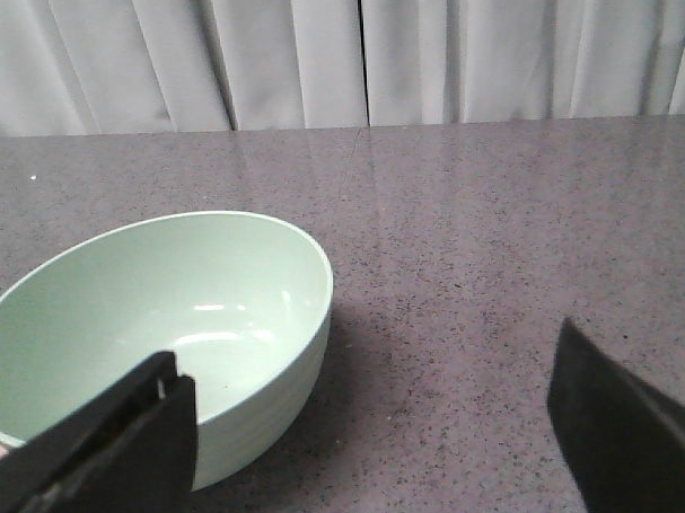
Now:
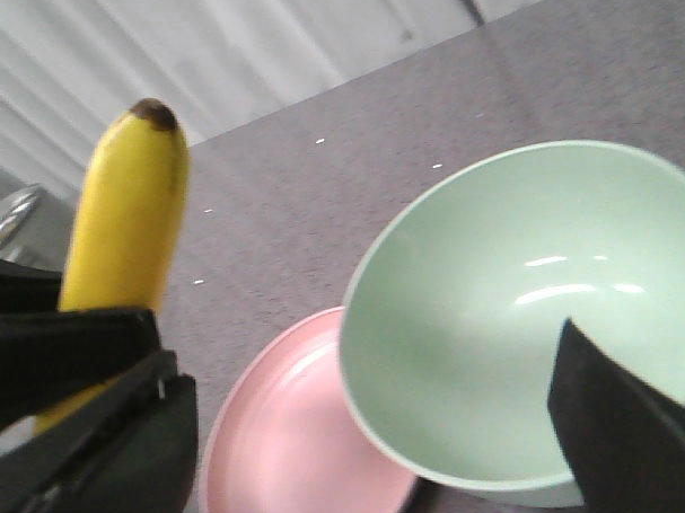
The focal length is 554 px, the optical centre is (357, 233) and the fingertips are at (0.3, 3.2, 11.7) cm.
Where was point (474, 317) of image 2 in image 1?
[130, 344]
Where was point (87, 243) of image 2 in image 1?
out of view
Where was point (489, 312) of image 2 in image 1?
[145, 343]
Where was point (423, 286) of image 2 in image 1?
[91, 308]
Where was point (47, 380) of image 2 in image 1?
out of view
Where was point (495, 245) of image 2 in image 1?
[174, 286]
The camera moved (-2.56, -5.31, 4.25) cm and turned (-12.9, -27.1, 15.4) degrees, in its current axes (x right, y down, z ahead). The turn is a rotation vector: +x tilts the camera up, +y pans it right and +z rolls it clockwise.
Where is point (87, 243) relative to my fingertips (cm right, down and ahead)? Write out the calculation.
Match in image 1: out of view, so can't triangulate
Estimated depth ≈ 18.1 cm
Right of the camera = (x − centre x) × depth / focal length = (87 − 357) × 18.1 / 554 = -8.8 cm
Down from the camera = (y − centre y) × depth / focal length = (243 − 233) × 18.1 / 554 = 0.3 cm
Offset = (right, down, depth) − fingertips = (-8.8, 0.3, 18.1) − (0.3, 3.2, 11.7) = (-9.1, -2.9, 6.4) cm
Would the fingertips close on that exact spot? no
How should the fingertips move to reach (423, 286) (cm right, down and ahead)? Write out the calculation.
Match in image 1: (91, 308)
Lens distortion: small
Without the rotation = (91, 308) rotated by (12.9, 27.1, -15.4) degrees = (380, 208)
Shift in y = 208 − 286 = -78 px
Pixels from centre = 208 − 233 = -25 px
Depth = (focal length × move down − pixels from centre × move ahead) / shift = (554 × (-5.31) − (-25) × 4.25) / (-78) = (-2941.74 − (-106.25)) / (-78) = -2835.49 / (-78) = 36.4 cm
Right of the camera = (x − centre x) × depth / focal length = (423 − 357) × 36.4 / 554 = 4.3 cm
Down from the camera = (y − centre y) × depth / focal length = (286 − 233) × 36.4 / 554 = 3.5 cm
Offset = (right, down, depth) − fingertips = (4.3, 3.5, 36.4) − (0.3, 3.2, 11.7) = (4.0, 0.3, 24.7) cm
Would the fingertips close on that exact spot? no
